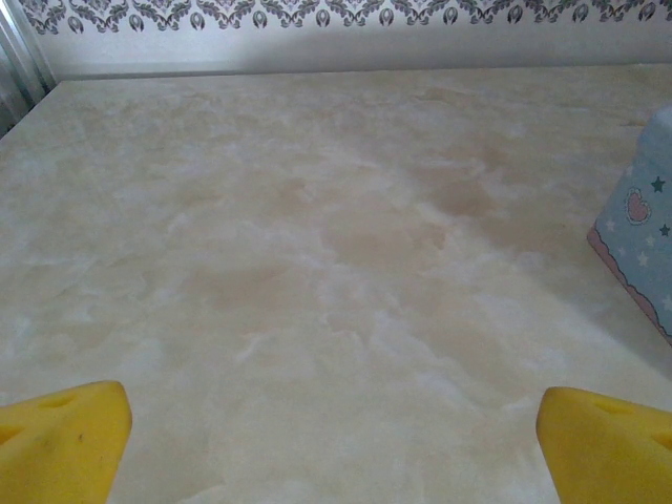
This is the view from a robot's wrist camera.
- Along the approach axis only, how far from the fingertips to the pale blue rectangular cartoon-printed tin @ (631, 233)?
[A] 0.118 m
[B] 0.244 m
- [A] 0.118 m
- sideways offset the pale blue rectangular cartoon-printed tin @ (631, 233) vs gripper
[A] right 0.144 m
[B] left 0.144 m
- [A] right 0.144 m
